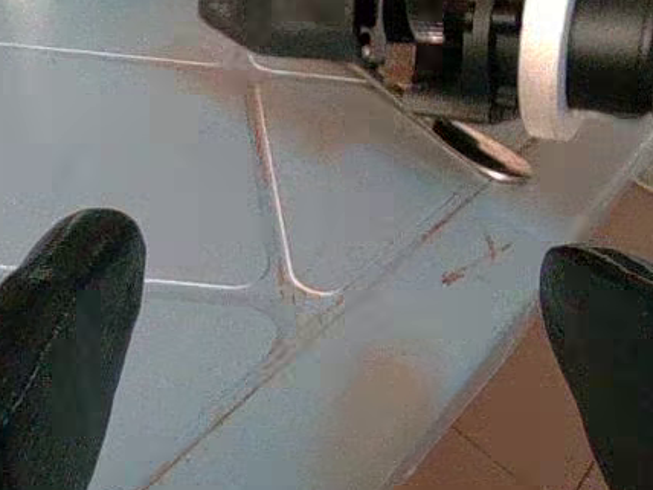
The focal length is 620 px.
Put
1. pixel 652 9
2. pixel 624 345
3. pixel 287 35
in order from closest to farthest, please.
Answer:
pixel 624 345 → pixel 652 9 → pixel 287 35

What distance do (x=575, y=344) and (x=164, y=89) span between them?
6.57 inches

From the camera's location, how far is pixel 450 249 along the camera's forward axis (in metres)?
0.173

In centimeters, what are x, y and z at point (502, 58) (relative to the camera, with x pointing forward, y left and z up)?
(16.0, -4.6, 4.9)

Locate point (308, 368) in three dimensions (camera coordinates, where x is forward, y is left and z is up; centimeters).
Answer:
(14.2, 0.4, -2.8)

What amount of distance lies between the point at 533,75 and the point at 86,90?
145 millimetres

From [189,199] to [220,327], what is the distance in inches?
1.81

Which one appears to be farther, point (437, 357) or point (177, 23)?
point (177, 23)

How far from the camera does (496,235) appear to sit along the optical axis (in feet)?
0.585

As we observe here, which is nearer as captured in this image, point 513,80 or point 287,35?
point 513,80

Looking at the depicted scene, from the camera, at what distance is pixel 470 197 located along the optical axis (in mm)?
189

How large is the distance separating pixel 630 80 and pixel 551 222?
0.049 m

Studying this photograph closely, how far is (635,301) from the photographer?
8.1 cm

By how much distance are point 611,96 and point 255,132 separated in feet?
0.344

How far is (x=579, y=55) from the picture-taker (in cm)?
15.1

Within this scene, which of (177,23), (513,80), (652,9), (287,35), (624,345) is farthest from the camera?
(177,23)

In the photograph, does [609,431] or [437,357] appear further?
[437,357]

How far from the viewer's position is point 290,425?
13.1 centimetres

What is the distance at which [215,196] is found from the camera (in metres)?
0.178

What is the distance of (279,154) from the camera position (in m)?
0.193

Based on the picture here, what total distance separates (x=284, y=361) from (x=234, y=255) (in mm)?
35

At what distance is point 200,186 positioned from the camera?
17.9cm

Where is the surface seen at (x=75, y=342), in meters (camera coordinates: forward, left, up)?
(0.072, 0.029, -0.011)
